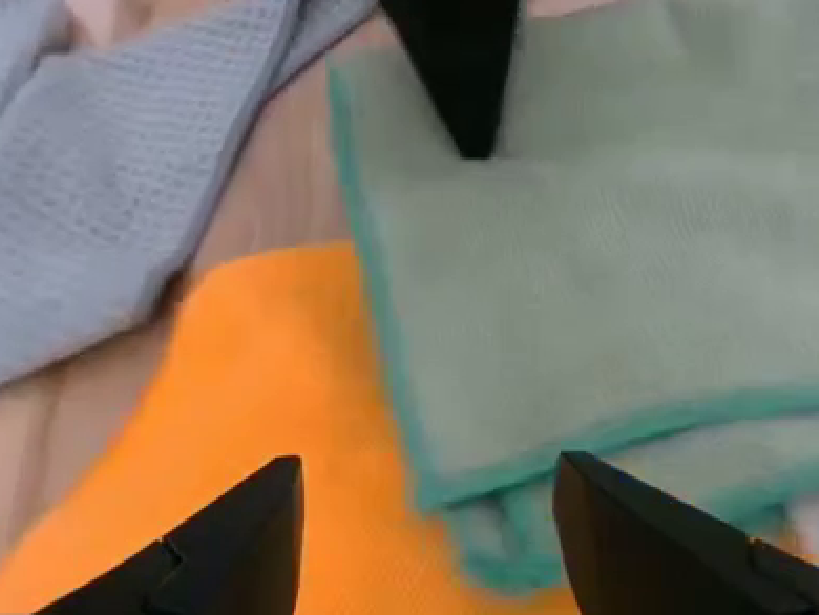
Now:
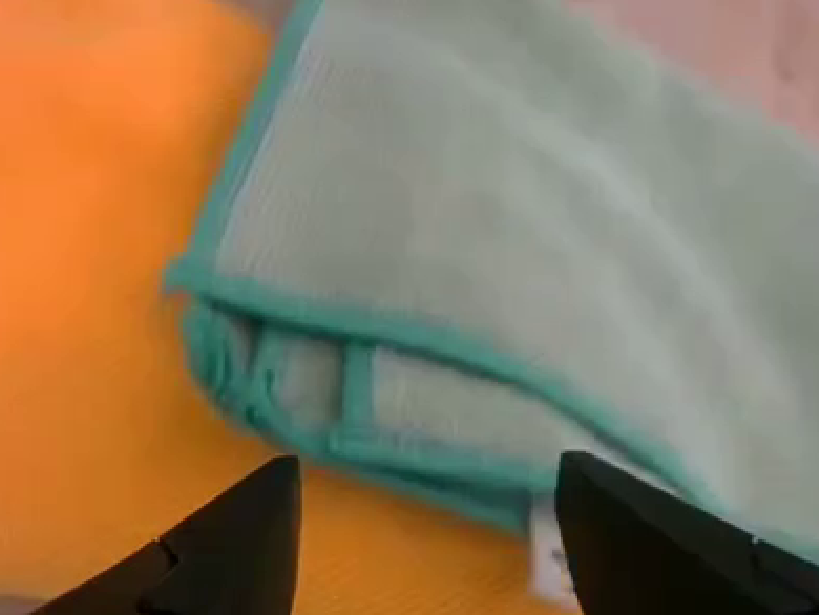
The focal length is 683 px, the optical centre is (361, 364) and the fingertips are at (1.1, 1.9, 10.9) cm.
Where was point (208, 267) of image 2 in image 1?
[436, 477]
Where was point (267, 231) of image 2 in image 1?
[454, 419]
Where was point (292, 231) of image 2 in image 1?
[468, 405]
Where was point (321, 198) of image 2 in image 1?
[470, 365]
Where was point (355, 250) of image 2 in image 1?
[518, 388]
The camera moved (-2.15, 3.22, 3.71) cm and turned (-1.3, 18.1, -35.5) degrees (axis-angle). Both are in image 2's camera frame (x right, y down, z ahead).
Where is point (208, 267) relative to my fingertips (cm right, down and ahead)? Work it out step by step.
Match in image 1: (436, 477)
Lens distortion: small
Corrected for the turn = (436, 477) rotated by (1.3, -18.1, 35.5) degrees = (154, 422)
Disparity in y = 422 − 267 = 155 px
Pixels from centre = 422 − 364 = 58 px
Depth = (focal length × move down − pixels from centre × move ahead) / disparity = (683 × 3.22 − 58 × 3.71) / 155 = (2199.26 − 215.18) / 155 = 1984.08 / 155 = 12.8 cm
Right of the camera = (x − centre x) × depth / focal length = (208 − 361) × 12.8 / 683 = -2.9 cm
Down from the camera = (y − centre y) × depth / focal length = (267 − 364) × 12.8 / 683 = -1.8 cm
From the fingertips = (right, down, depth) − fingertips = (-2.9, -1.8, 12.8) − (1.1, 1.9, 10.9) = (-4.0, -3.7, 1.9) cm
Between the fingers? no
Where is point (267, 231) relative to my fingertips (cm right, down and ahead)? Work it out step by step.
Match in image 1: (454, 419)
Lens distortion: small
Corrected for the turn = (454, 419) rotated by (1.3, -18.1, 35.5) degrees = (205, 383)
Disparity in y = 383 − 231 = 152 px
Pixels from centre = 383 − 364 = 19 px
Depth = (focal length × move down − pixels from centre × move ahead) / disparity = (683 × 3.22 − 19 × 3.71) / 152 = (2199.26 − 70.49) / 152 = 2128.77 / 152 = 14.0 cm
Right of the camera = (x − centre x) × depth / focal length = (267 − 361) × 14.0 / 683 = -1.9 cm
Down from the camera = (y − centre y) × depth / focal length = (231 − 364) × 14.0 / 683 = -2.7 cm
From the fingertips = (right, down, depth) − fingertips = (-1.9, -2.7, 14.0) − (1.1, 1.9, 10.9) = (-3.0, -4.6, 3.1) cm
Between the fingers? no
